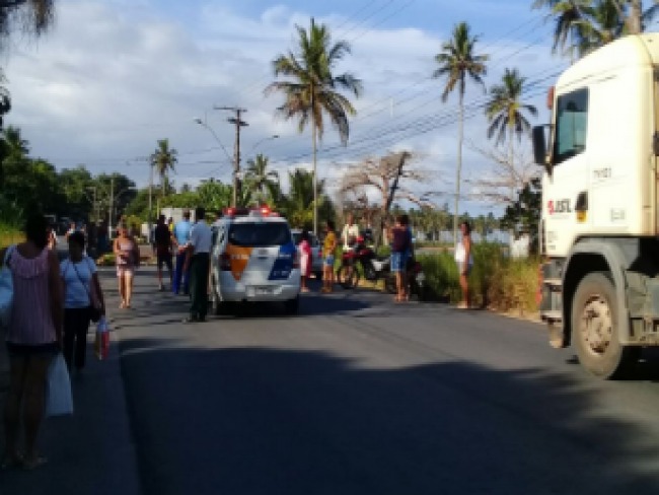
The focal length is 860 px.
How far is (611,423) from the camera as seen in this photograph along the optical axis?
7.41 m

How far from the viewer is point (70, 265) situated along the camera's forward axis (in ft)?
33.0

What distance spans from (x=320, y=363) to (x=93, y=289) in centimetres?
290

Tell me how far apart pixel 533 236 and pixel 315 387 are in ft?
37.4

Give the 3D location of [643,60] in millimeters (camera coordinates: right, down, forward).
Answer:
(3114, -1856, 8570)

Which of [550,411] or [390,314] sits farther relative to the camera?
[390,314]

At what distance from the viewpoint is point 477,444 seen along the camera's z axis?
684cm

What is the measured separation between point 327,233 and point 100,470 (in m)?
15.4

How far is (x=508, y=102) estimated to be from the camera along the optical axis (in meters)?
53.4

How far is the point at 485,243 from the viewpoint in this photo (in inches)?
732

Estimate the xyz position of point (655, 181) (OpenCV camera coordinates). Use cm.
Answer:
(319, -65, 845)

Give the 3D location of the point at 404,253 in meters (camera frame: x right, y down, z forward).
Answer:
(1.65, 0.12, 19.08)

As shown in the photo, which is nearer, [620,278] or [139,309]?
[620,278]

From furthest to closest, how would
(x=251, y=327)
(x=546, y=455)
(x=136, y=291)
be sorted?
(x=136, y=291) → (x=251, y=327) → (x=546, y=455)

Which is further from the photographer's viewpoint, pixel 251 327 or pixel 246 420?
pixel 251 327

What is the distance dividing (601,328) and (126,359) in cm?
607

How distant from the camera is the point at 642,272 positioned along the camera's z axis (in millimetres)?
8586

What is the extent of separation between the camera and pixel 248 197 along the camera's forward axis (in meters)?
56.1

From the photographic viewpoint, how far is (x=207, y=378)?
9.91 meters

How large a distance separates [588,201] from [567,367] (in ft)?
6.99

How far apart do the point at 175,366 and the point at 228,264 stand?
5214 mm

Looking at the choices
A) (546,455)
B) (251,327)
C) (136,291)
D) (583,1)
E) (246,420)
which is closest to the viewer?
(546,455)

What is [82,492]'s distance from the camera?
587 cm
